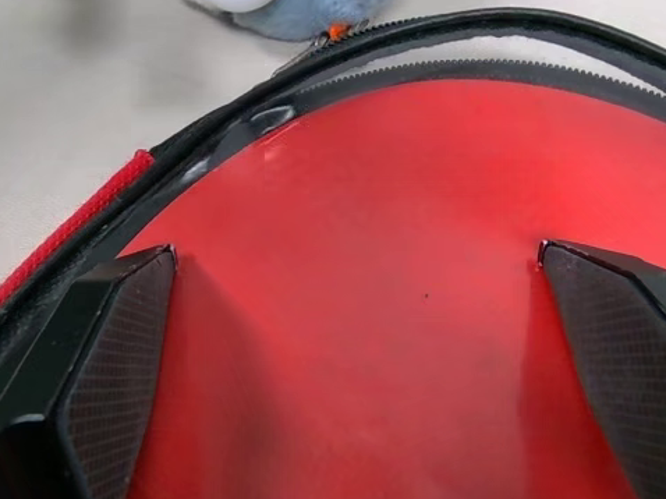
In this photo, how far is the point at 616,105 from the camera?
0.13 metres

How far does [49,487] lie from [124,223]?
6.1cm

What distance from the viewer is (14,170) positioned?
0.13m

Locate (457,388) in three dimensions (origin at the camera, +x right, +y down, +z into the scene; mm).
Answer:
(21, 23, 96)

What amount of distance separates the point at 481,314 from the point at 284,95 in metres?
0.06

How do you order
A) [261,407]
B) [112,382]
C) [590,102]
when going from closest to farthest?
[112,382], [261,407], [590,102]

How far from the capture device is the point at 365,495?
0.287ft

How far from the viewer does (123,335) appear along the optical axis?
0.244ft

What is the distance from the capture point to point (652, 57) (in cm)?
13.6

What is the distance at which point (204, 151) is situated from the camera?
0.387 feet

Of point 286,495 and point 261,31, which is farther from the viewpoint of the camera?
point 261,31

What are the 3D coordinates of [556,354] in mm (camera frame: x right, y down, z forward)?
(38, 18, 97)

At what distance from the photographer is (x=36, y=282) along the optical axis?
0.11m

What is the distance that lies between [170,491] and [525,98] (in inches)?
4.11

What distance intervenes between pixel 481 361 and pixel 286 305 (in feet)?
0.12

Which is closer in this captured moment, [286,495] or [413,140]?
[286,495]

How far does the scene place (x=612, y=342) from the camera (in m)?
0.08

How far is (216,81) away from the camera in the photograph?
14.4 cm

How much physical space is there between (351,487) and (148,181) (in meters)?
0.07

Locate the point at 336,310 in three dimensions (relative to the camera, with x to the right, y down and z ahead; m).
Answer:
(0.001, 0.011, 0.101)

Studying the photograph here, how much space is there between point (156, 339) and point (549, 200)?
0.08 metres

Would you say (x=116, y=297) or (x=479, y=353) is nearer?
(x=116, y=297)

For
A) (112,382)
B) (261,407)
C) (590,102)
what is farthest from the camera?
(590,102)
